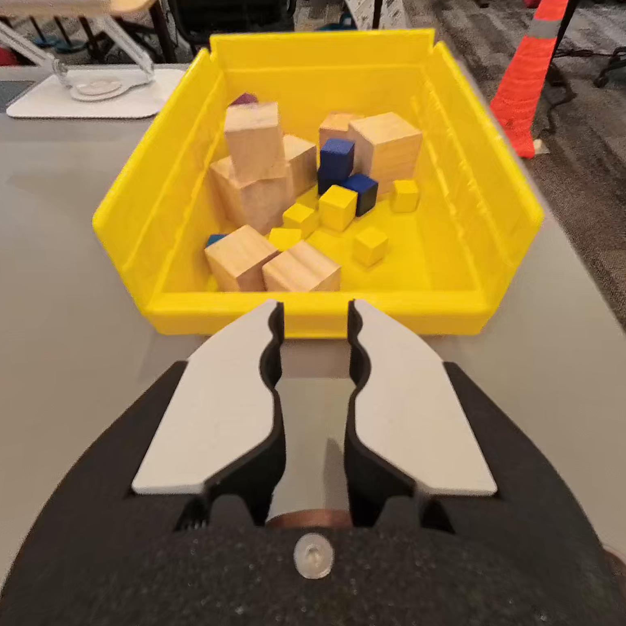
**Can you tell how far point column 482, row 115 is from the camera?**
21.5 cm

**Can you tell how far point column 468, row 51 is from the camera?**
250.8 cm

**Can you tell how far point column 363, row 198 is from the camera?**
30.0 cm

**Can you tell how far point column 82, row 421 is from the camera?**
20.6 cm

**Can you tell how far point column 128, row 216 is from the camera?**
18.4 cm

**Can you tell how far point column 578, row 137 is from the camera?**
172.4 cm

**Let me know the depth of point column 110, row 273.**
28.6 cm

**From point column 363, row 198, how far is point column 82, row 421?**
27.3 cm

